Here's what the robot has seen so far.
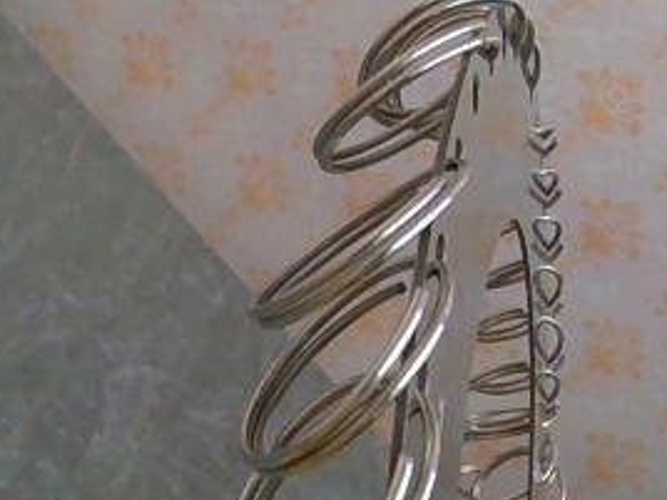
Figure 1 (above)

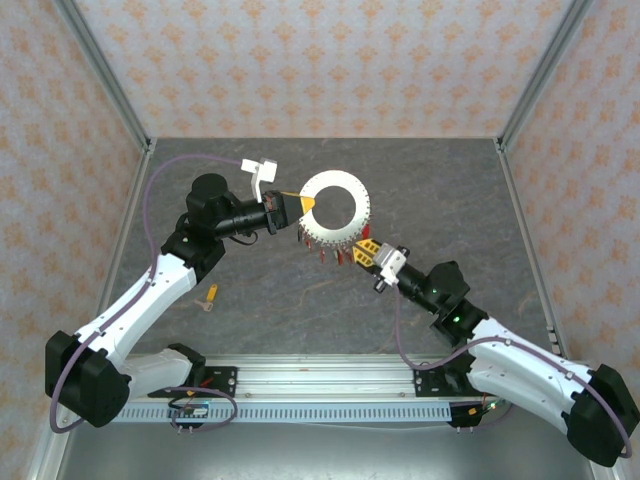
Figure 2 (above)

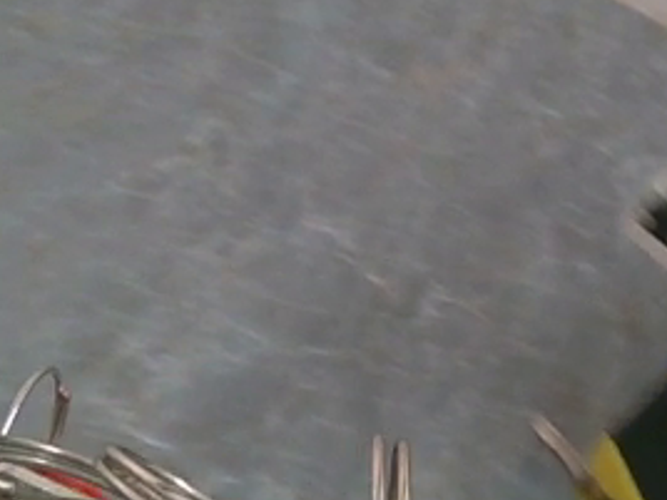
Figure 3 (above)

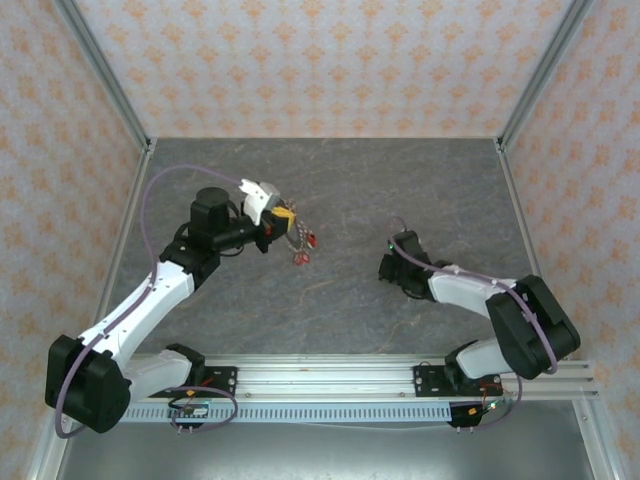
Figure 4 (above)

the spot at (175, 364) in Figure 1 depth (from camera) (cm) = 63.7
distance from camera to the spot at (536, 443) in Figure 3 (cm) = 41.3
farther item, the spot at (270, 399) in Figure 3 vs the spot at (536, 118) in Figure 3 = spot at (536, 118) in Figure 3
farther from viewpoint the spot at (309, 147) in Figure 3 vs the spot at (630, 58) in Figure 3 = spot at (630, 58) in Figure 3
